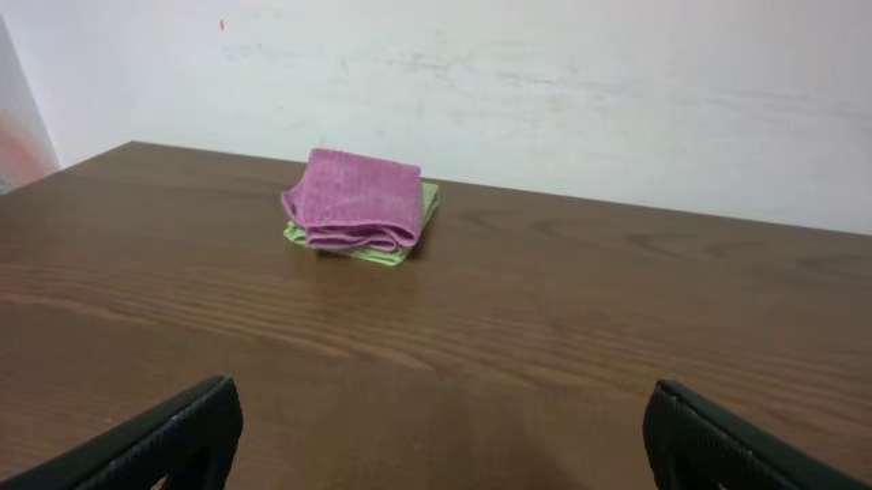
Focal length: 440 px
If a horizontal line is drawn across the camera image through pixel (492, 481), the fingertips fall above it.
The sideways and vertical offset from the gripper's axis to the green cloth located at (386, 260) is 0.053 m left and 0.133 m down.
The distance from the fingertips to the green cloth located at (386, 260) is 0.346 m.
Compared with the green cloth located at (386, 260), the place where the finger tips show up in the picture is lower.
